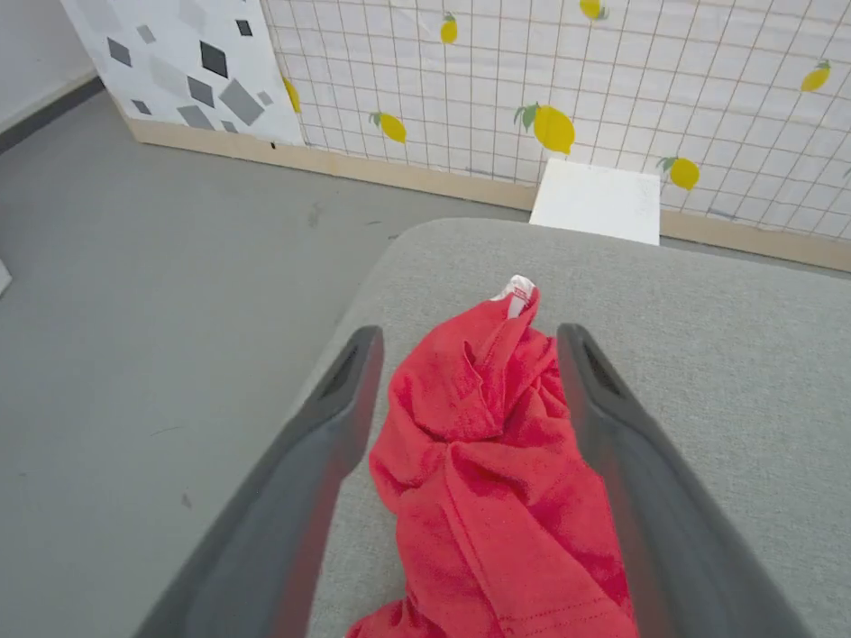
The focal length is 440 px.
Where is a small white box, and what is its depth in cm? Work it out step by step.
Pixel: (596, 200)
Edges: (538, 189), (660, 210)
Size in pixels = sqrt((660 - 538)^2 + (210 - 189)^2) = 124 px
Physical size ≈ 21.7 cm
Distance = focal length * physical size / size in pixels = 440 * 21.7 / 124 = 77.0 cm
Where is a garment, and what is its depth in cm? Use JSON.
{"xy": [491, 487], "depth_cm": 19.8}
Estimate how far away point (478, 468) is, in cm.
20.5
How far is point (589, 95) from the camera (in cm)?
76.5
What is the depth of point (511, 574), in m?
0.184
